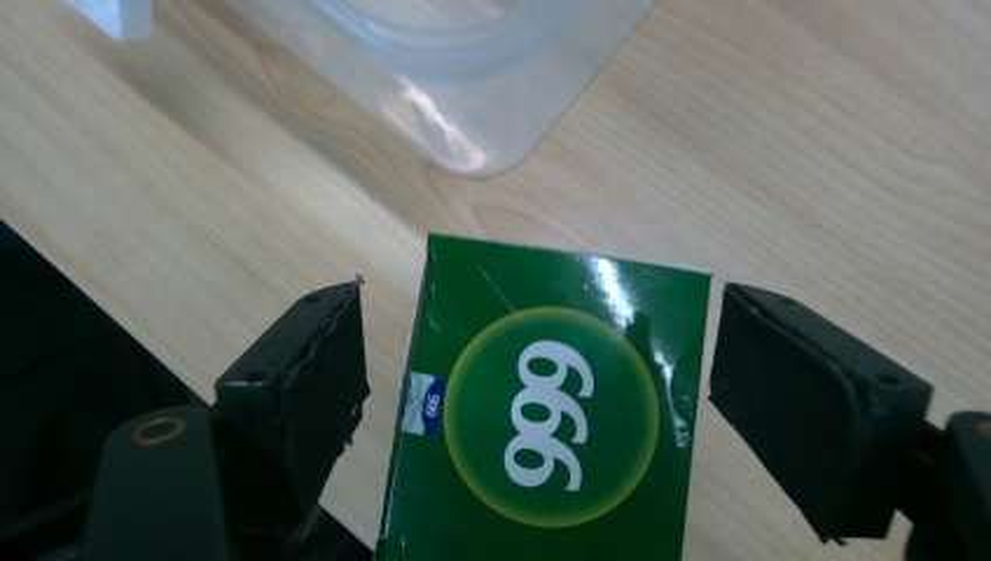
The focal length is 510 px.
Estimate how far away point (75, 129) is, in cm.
22.7
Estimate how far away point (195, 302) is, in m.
0.213
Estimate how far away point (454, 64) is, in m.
0.222
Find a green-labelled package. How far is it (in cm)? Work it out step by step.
Location: (541, 454)
Endpoints: (405, 397), (693, 433)
Span in the image = √((693 − 405)² + (433 − 397)²) = 290 px
Actual span ≈ 7.2 cm
Depth = focal length × actual span ÷ span in the image = 510 × 7.2 ÷ 290 = 12.7 cm
